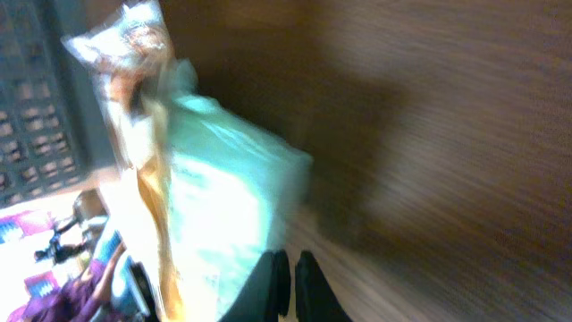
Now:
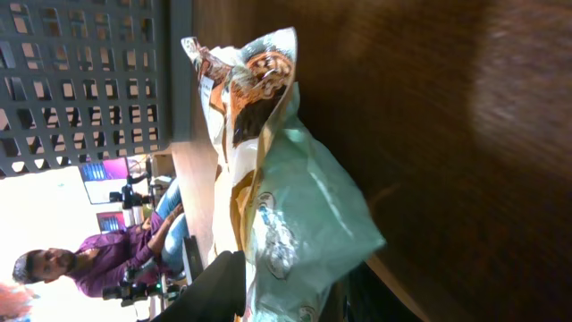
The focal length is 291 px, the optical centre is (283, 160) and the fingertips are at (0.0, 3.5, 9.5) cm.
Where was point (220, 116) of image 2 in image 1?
[117, 106]
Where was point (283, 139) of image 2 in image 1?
[186, 112]
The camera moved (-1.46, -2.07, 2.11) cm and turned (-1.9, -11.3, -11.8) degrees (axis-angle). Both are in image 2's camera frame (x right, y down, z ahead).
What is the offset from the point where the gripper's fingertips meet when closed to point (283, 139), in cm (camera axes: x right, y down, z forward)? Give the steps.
Same point in image 1: (186, 112)
Lens distortion: small
Without the rotation = (186, 112) rotated by (1.9, 11.3, 11.8) degrees = (258, 92)
Disparity in y = 92 − 139 = -47 px
Pixels from centre = 92 − 160 = -68 px
Depth = (focal length × move down − pixels from centre × move ahead) / disparity = (291 × (-2.07) − (-68) × 2.11) / (-47) = (-602.37 − (-143.48)) / (-47) = -458.89 / (-47) = 9.8 cm
Right of the camera = (x − centre x) × depth / focal length = (283 − 283) × 9.8 / 291 = 0.0 cm
Down from the camera = (y − centre y) × depth / focal length = (139 − 160) × 9.8 / 291 = -0.7 cm
Offset = (right, down, depth) − fingertips = (0.0, -0.7, 9.8) − (0.0, 3.5, 9.5) = (0.0, -4.2, 0.3) cm
Between the fingers? no
